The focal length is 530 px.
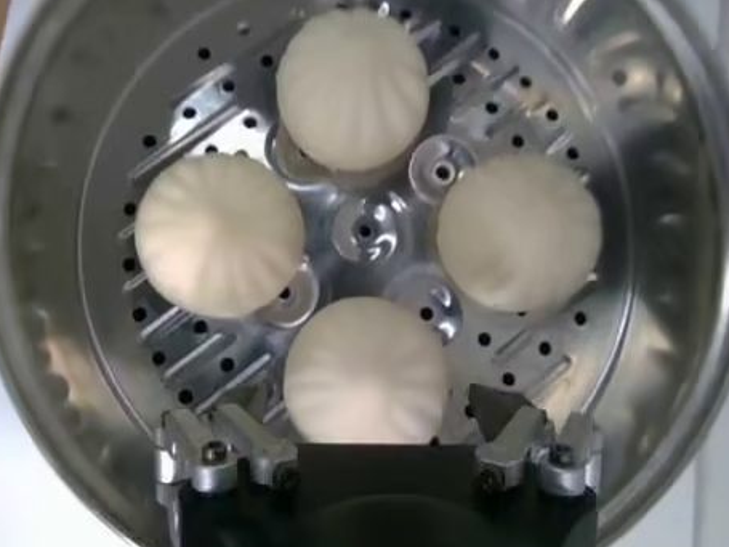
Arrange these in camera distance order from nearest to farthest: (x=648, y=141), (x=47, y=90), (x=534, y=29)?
(x=47, y=90) < (x=648, y=141) < (x=534, y=29)

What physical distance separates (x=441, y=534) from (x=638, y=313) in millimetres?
184

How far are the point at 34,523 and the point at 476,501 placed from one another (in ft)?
1.24

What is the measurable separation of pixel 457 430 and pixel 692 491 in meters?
0.27

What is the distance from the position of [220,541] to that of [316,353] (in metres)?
0.12

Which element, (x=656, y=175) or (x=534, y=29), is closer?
(x=656, y=175)

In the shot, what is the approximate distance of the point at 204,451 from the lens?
14.4cm

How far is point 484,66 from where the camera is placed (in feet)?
0.94

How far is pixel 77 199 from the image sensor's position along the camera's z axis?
25.0 centimetres

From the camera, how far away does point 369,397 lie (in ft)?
0.80

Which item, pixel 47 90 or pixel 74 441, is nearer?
pixel 74 441

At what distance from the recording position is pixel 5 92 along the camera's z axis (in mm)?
193

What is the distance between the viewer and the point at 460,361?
0.27 metres

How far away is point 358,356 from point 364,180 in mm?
94

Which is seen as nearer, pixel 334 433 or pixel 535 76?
pixel 334 433

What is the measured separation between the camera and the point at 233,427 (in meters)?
0.16

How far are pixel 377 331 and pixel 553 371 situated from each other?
0.10 m

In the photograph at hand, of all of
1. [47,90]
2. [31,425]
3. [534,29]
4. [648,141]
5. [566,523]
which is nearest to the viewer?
[566,523]

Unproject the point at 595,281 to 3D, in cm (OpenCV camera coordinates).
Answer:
(11.9, 0.4, 27.4)

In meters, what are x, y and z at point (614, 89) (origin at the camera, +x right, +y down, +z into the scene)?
(0.121, -0.089, 0.256)

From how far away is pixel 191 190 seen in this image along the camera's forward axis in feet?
0.72

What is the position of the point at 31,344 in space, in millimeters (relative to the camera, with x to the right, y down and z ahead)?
(-123, 26, 188)

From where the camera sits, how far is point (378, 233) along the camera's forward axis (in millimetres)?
274
